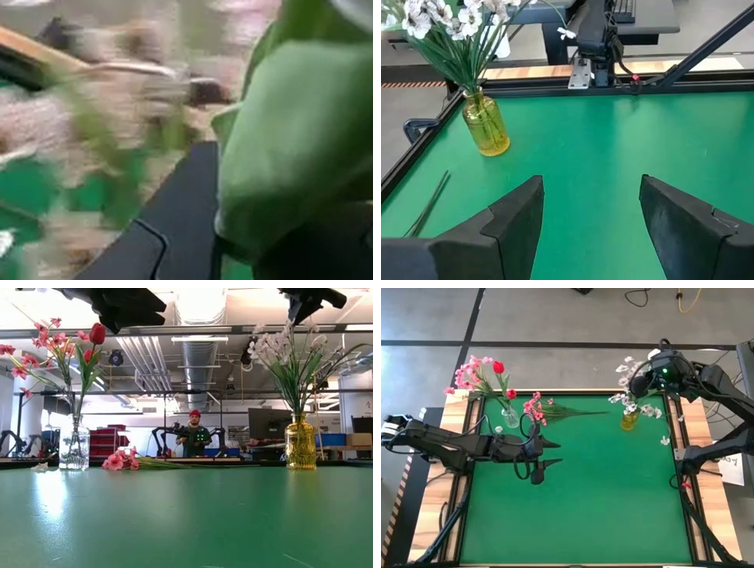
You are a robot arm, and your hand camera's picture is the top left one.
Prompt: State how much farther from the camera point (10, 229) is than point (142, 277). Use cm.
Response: ~38.8 centimetres

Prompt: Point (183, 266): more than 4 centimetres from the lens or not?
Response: Yes

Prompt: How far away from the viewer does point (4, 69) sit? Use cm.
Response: ~49.3 centimetres

